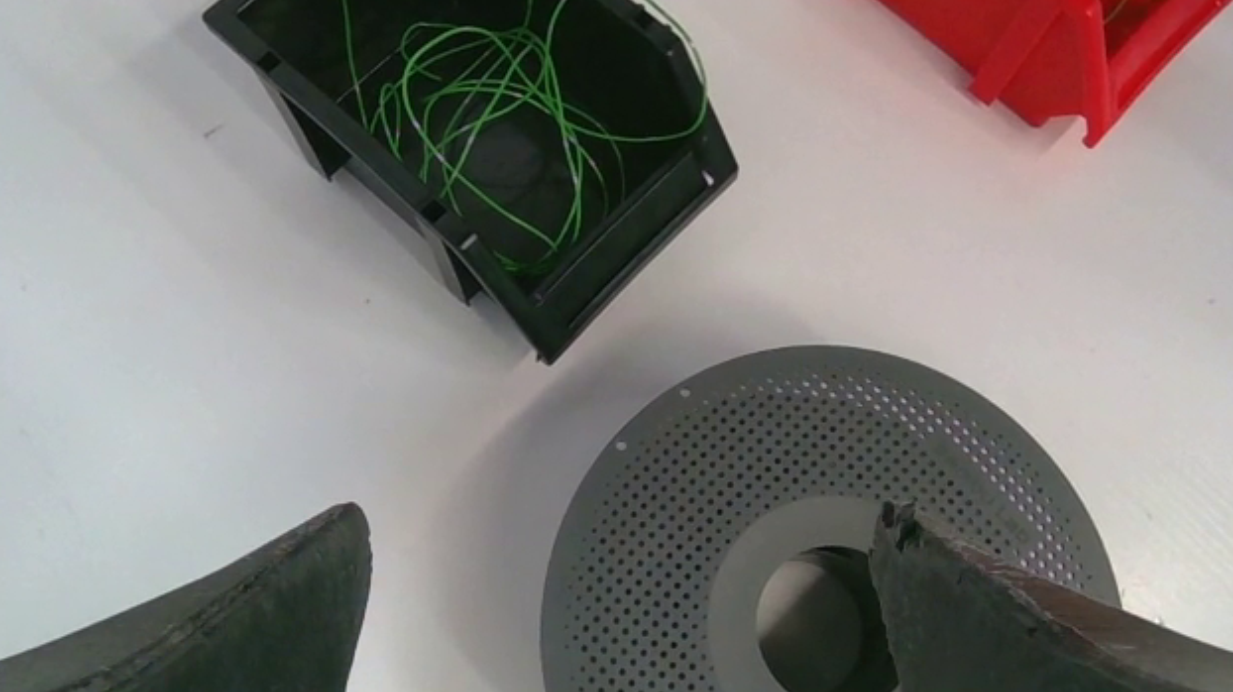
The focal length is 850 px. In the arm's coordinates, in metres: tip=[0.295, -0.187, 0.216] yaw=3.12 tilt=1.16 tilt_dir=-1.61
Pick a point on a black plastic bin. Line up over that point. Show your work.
Black plastic bin: pixel (577, 300)
Spot straight below the gripper: (610, 592)
Offset right in the picture ≈ -0.013 m
Offset up in the picture ≈ 0.117 m
Picture right, in the arm's axes = (cos(yaw), sin(yaw)) = (cos(3.12), sin(3.12)) = (-1.000, 0.022)
Picture up, in the arm's axes = (-sin(yaw), cos(yaw)) = (-0.022, -1.000)
Move = offset right × picture right + offset up × picture up = -0.013 × (-1.000, 0.022) + 0.117 × (-0.022, -1.000) = (0.010, -0.117) m
Target = tip + move = (0.295, -0.187) + (0.010, -0.117) = (0.305, -0.304) m
Distance to move = √(0.010² + (-0.117)²) = 0.117 m
Lined up to begin with (within 0.02 m)? 0.117 ≥ 0.02, so no
